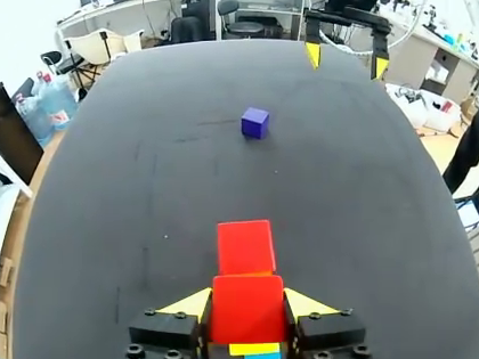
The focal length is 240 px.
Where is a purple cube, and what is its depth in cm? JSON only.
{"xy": [254, 121], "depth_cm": 31.6}
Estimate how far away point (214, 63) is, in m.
0.470
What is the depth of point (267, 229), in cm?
13.6
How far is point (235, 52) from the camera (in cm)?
50.1
